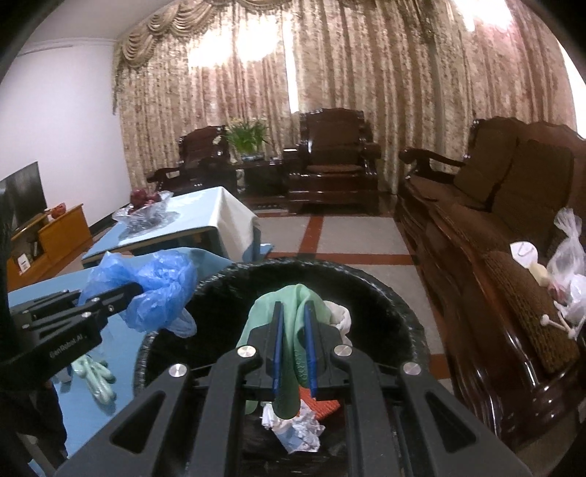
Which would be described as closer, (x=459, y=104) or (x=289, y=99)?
(x=459, y=104)

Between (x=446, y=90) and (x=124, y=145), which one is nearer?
(x=446, y=90)

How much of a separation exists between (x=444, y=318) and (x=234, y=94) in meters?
3.019

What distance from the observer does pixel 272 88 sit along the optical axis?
218.1 centimetres

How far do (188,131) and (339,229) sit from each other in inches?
99.58

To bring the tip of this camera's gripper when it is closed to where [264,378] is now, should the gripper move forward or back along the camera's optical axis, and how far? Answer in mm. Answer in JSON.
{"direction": "back", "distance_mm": 61}

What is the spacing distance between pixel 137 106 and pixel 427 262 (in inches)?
170.15

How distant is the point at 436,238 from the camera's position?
905mm

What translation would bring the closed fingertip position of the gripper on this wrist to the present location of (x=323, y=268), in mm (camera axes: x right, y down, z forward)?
(44, -7, 212)

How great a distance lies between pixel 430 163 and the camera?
1432mm

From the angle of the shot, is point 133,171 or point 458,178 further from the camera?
point 133,171

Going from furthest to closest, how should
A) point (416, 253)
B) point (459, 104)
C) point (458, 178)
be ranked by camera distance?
point (459, 104)
point (458, 178)
point (416, 253)

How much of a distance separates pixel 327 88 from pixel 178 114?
2.098 metres

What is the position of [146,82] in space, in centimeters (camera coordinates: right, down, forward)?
(-235.0, -266.1, 225.2)

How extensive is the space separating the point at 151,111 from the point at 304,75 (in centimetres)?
240.8

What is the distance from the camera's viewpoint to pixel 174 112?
98.41 inches

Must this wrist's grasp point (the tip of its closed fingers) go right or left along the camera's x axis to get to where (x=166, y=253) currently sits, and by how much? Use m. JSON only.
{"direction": "left", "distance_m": 0.123}

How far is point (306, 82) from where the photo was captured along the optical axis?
6.885 ft

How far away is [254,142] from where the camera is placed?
6.687ft

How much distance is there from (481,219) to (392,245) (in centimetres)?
68.8

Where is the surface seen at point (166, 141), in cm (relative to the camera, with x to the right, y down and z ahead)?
(-193.0, -164.7, 274.0)

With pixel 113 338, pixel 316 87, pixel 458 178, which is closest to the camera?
pixel 113 338

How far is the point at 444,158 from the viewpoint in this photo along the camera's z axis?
1.347 meters

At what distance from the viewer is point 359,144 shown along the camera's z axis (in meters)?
2.146

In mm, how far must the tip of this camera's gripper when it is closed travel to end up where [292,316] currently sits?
17

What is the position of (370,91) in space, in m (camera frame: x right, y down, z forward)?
(0.884, -1.811, 2.009)

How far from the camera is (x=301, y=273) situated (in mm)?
355
